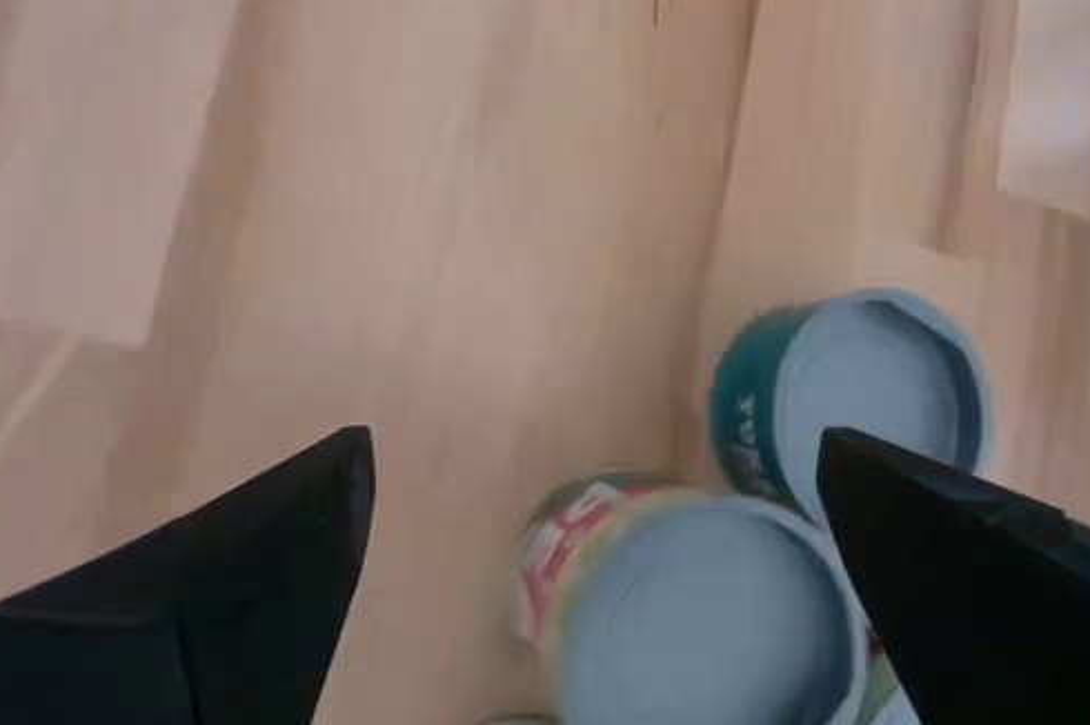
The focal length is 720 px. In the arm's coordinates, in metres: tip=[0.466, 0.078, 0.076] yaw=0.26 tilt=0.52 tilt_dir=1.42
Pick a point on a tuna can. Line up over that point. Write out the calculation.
Tuna can: pixel (857, 405)
Where the gripper would land: (510, 436)
Error right in the picture ≈ 0.086 m
Error up in the picture ≈ 0.008 m
Picture right, in the arm's axes = (cos(yaw), sin(yaw)) = (cos(0.26), sin(0.26)) = (0.966, 0.257)
Picture up, in the arm's axes = (-sin(yaw), cos(yaw)) = (-0.257, 0.966)
Move = error right * picture right + error up * picture up = 0.086 * (0.966, 0.257) + 0.008 * (-0.257, 0.966) = (0.081, 0.030) m
Goal = tip + move = (0.466, 0.078) + (0.081, 0.030) = (0.547, 0.108) m
Length of the move = sqrt(0.081^2 + 0.030^2) = 0.086 m
Lined up to begin with (within 0.02 m)? 0.086 >= 0.02, so no
